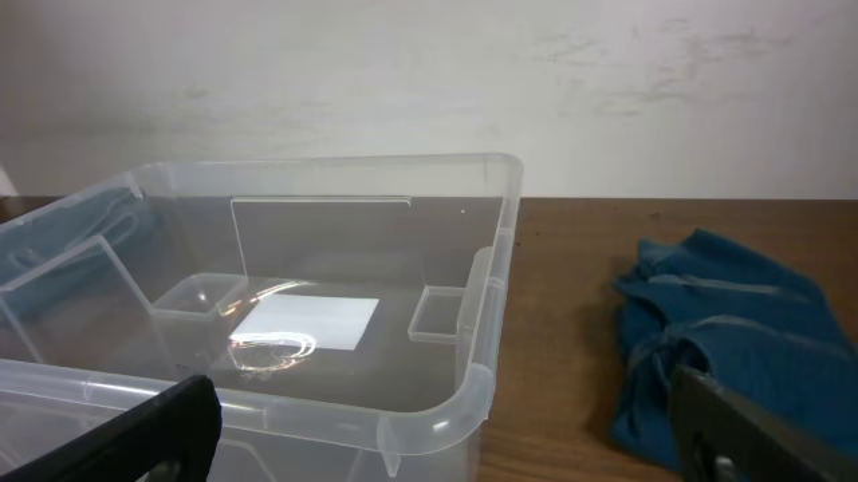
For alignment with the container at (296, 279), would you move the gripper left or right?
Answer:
left
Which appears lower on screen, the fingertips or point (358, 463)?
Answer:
point (358, 463)
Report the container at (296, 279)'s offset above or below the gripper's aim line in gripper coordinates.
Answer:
down: 6.5in
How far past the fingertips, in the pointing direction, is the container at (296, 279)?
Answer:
about 13.3in
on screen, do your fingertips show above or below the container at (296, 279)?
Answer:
below
